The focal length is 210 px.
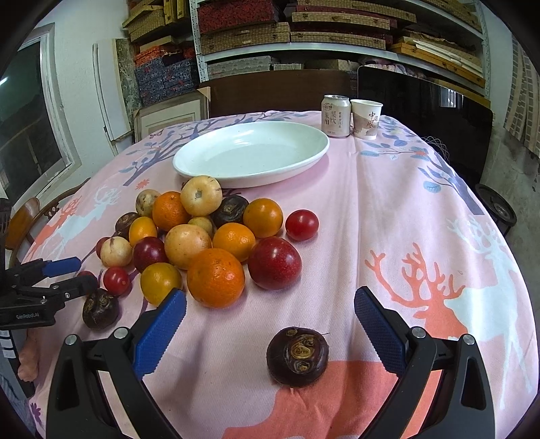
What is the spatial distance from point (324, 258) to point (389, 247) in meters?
0.066

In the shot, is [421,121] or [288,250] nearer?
[288,250]

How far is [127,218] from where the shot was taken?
22.3 cm

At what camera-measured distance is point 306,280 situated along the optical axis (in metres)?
0.166

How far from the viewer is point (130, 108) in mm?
1115

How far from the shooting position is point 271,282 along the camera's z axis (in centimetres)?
14.8

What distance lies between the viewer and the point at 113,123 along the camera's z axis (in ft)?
3.324

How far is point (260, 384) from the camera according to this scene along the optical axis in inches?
4.27

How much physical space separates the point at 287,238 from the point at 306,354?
11.8 cm

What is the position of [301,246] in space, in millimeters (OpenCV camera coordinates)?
(29, 15, 194)

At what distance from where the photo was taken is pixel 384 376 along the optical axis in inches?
3.84

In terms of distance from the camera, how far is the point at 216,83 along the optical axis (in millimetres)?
1003

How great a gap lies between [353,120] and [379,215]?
11.84 inches

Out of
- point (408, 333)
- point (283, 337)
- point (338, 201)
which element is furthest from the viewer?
point (338, 201)

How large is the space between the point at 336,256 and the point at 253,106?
1.170 m

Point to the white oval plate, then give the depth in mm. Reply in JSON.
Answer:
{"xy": [251, 154], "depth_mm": 349}

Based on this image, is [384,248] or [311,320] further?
[384,248]

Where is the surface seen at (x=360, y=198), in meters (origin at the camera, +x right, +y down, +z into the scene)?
(0.109, -0.039, 0.236)
